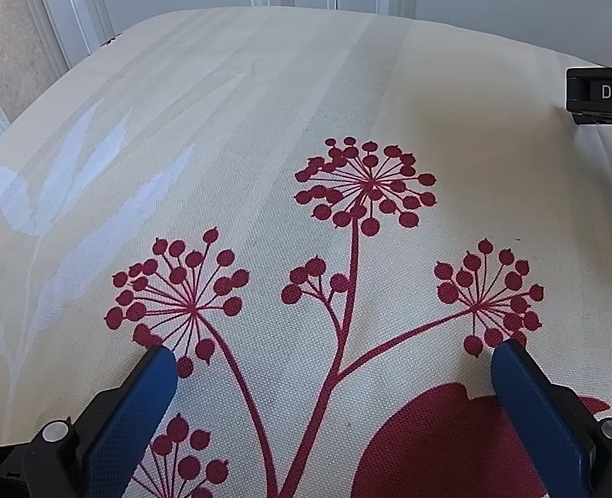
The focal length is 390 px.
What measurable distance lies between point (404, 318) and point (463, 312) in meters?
0.020

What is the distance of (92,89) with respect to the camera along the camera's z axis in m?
0.226

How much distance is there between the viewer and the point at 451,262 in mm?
128

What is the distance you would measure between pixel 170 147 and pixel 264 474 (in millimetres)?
148

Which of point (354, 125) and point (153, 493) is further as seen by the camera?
point (354, 125)

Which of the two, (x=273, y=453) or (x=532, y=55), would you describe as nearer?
(x=273, y=453)

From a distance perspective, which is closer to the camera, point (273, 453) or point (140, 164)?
point (273, 453)

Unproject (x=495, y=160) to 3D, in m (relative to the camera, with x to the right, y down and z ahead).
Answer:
(0.085, -0.040, 0.157)

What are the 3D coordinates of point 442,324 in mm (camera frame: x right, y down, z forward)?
(43, 24, 116)

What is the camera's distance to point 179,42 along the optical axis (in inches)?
9.93

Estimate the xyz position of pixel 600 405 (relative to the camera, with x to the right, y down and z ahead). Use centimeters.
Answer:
(9.5, 5.2, 9.1)

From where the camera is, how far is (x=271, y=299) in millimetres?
126

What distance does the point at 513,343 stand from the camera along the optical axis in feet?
0.324

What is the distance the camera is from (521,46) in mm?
226

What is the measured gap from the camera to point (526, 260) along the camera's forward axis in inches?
4.96

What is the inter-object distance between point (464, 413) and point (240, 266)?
0.288 feet

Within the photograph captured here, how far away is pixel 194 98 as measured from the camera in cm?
20.0

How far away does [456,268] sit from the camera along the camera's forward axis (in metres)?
0.127

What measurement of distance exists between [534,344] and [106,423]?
0.409 ft

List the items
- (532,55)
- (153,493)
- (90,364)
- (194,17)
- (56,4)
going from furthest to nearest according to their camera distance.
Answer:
1. (56,4)
2. (194,17)
3. (532,55)
4. (90,364)
5. (153,493)

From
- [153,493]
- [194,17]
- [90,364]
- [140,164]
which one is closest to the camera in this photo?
[153,493]

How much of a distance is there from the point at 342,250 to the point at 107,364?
9.1 cm

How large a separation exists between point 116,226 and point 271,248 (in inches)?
2.73
